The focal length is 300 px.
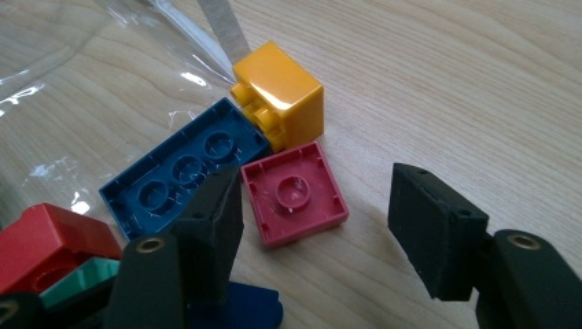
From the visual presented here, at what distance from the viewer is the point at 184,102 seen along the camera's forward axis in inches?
5.78

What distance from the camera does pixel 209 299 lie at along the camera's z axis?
6.8 centimetres

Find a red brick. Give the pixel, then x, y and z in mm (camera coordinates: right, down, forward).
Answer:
(48, 240), at (-75, 24, 92)

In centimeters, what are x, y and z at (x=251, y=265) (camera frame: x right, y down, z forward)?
(-1.5, 3.8, 11.3)

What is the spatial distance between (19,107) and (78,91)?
33 mm

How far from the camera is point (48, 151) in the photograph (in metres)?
0.14

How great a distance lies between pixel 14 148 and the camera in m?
0.15

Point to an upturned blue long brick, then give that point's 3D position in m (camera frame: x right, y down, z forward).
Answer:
[183, 173], at (-0.043, 0.004, 0.120)

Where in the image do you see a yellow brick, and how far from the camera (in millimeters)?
(284, 92), 104 millimeters

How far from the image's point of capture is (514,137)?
0.399 feet

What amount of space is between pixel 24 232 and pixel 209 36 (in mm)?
118

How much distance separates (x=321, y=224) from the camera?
0.348 ft

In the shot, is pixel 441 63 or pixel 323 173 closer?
pixel 323 173

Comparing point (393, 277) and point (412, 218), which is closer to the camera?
point (412, 218)

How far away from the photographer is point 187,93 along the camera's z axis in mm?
148

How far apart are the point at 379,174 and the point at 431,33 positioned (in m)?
0.08

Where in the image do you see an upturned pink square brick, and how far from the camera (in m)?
(295,192), 0.113 m

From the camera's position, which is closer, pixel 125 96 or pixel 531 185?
pixel 531 185

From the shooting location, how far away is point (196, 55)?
158mm

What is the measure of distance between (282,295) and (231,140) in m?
0.06

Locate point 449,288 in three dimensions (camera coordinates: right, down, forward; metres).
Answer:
(0.037, 0.029, 0.069)
